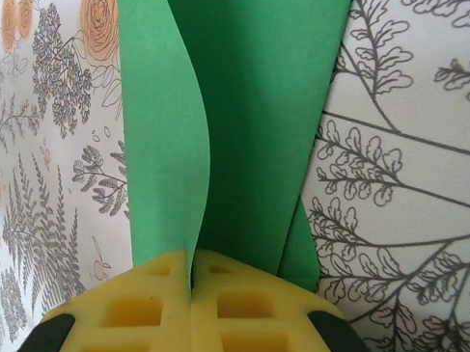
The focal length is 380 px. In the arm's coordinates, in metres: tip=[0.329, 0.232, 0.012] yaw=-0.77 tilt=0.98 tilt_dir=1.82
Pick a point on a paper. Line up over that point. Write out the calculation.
Paper: pixel (253, 10)
Spot straight below the gripper: (214, 262)
Offset right in the image ≈ 0.020 m
Offset up in the image ≈ 0.060 m
Image right, in the arm's axes = (cos(yaw), sin(yaw)) = (cos(-0.77), sin(-0.77)) = (0.718, -0.696)
Image up, in the arm's axes = (-sin(yaw), cos(yaw)) = (0.696, 0.718)
Move = offset right × image right + offset up × image up = 0.020 × (0.718, -0.696) + 0.060 × (0.696, 0.718) = (0.056, 0.029) m
New position = tip + move = (0.329, 0.232) + (0.056, 0.029) = (0.385, 0.261) m
Distance to move = √(0.056² + 0.029²) = 0.063 m
Lined up to begin with (within 0.02 m)? 0.063 ≥ 0.02, so no
